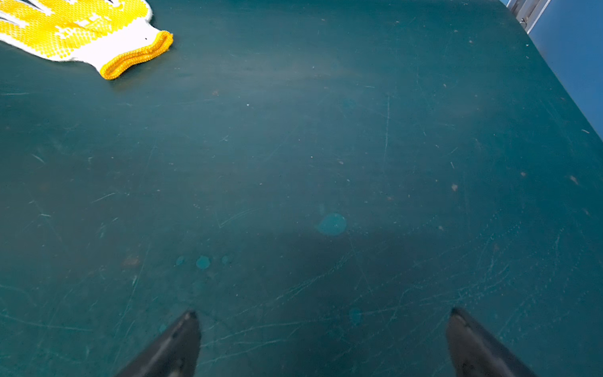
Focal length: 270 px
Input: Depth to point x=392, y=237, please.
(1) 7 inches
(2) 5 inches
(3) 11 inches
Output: (1) 7 inches
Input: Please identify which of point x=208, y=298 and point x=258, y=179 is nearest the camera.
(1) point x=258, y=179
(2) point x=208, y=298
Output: (2) point x=208, y=298
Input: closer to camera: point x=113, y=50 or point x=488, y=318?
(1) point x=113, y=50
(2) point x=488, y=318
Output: (2) point x=488, y=318
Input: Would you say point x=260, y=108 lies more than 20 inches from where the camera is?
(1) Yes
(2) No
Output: (2) No
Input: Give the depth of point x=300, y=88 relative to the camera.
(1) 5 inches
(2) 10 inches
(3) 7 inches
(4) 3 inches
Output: (2) 10 inches
